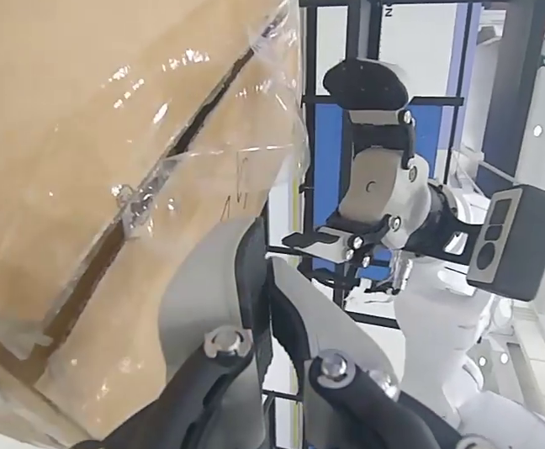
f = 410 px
[request] Camera-to-pixel column 204, row 63 range in inches?
[reply] 7.3 inches
[request] Depth ordering question: pixel column 448, row 152 in front of pixel column 182, row 296 relative to the camera?
[reply] no
[request] Figure out the depth difference between pixel column 306, row 190 and the closer pixel column 216, row 29
[inches]
[reply] 119.8 inches
